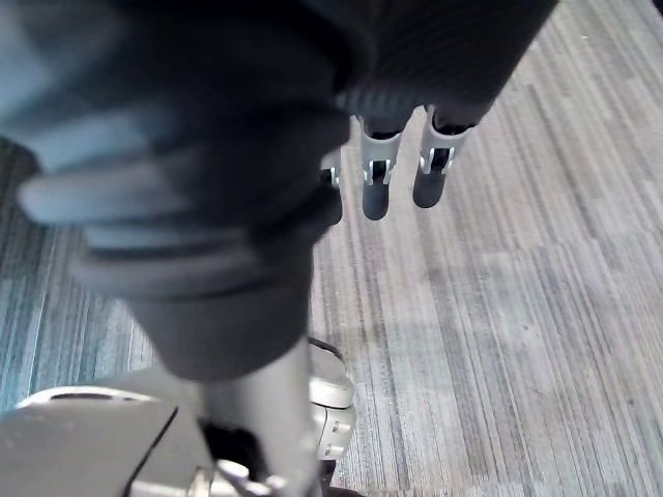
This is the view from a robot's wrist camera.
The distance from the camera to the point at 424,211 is 56.6 centimetres.
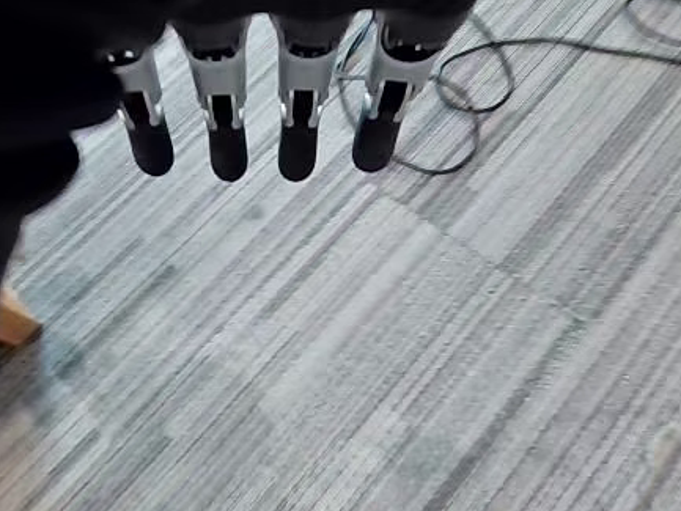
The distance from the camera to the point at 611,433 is 49.7 centimetres.
